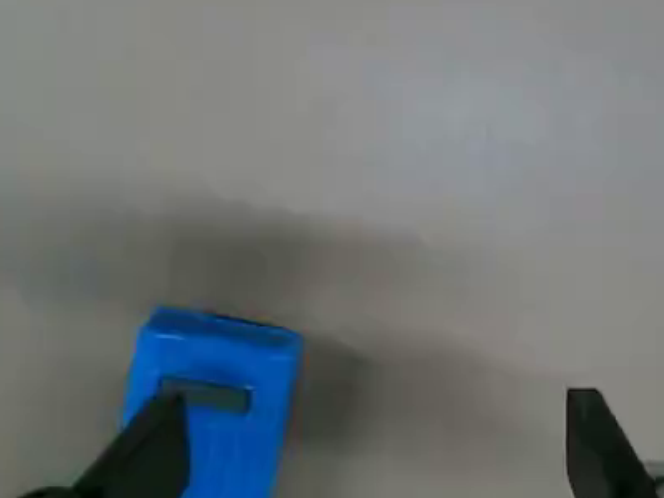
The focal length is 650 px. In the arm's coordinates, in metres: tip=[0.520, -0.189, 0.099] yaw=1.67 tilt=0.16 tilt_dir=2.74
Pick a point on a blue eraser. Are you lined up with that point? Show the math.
Blue eraser: at (233, 367)
Going straight down, the gripper lands at: (378, 318)
Error right in the image ≈ -0.048 m
Error up in the image ≈ -0.009 m
Image right, in the arm's axes = (cos(yaw), sin(yaw)) = (cos(1.67), sin(1.67)) = (-0.099, 0.995)
Image up, in the arm's axes = (-sin(yaw), cos(yaw)) = (-0.995, -0.099)
Move = error right · image right + error up · image up = -0.048 · (-0.099, 0.995) + (-0.009) · (-0.995, -0.099) = (0.014, -0.047) m
Target = tip + move = (0.520, -0.189) + (0.014, -0.047) = (0.534, -0.236) m
Distance to move = √(0.014² + (-0.047)²) = 0.049 m
Lined up (within 0.02 m)? 0.049 ≥ 0.02, so no
